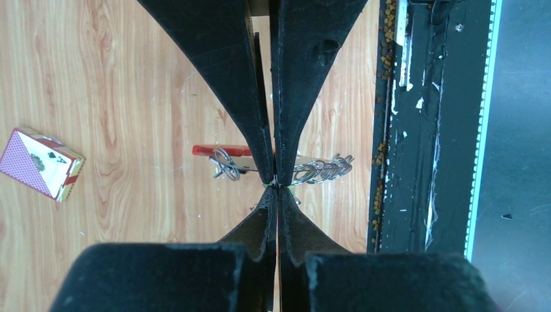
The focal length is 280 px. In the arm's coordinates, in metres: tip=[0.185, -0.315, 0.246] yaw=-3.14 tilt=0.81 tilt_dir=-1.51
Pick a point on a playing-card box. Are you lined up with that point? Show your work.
Playing-card box: at (39, 162)
Spot straight below the gripper: (288, 157)
Offset right in the image ≈ -0.332 m
Offset up in the image ≈ -0.009 m
Image right, in the arm's axes = (cos(yaw), sin(yaw)) = (cos(-3.14), sin(-3.14)) = (-1.000, -0.002)
Image up, in the arm's axes = (-sin(yaw), cos(yaw)) = (0.002, -1.000)
Move = offset right × image right + offset up × image up = -0.332 × (-1.000, -0.002) + (-0.009) × (0.002, -1.000) = (0.332, 0.010) m
Goal = tip + move = (0.185, -0.315) + (0.332, 0.010) = (0.517, -0.305) m
Length of the move = √(0.332² + 0.010²) = 0.332 m
Lined up (within 0.02 m)? 0.332 ≥ 0.02, so no
